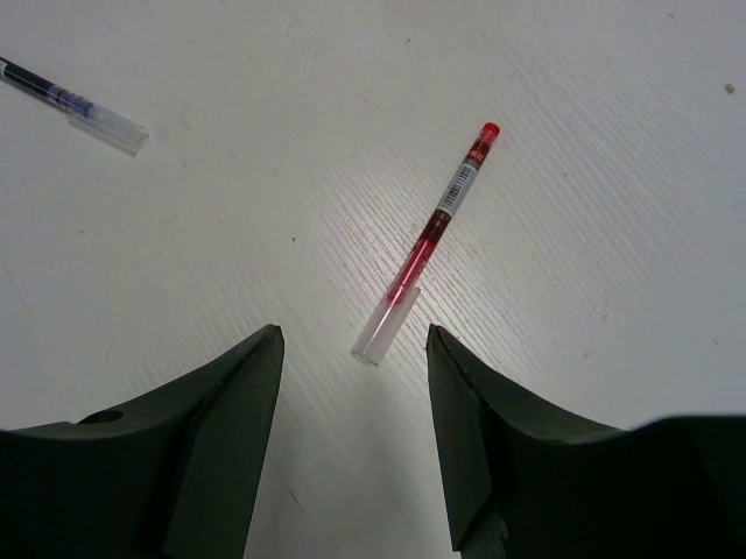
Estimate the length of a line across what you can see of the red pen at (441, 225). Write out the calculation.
True span ≈ 14.2 cm
Edge pixels: (363, 360), (499, 127)
Span in the image = √((499 - 363)² + (360 - 127)²) = 270 px
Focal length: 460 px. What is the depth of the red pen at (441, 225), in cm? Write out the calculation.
Distance = focal length × true span / span in the image = 460 × 14.2 / 270 = 24.2 cm
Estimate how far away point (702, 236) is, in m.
0.241
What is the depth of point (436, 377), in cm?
13.4
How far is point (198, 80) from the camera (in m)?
0.252
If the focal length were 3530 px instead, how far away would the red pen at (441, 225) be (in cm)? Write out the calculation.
Distance = focal length × true span / span in the image = 3530 × 14.2 / 270 = 185.7 cm
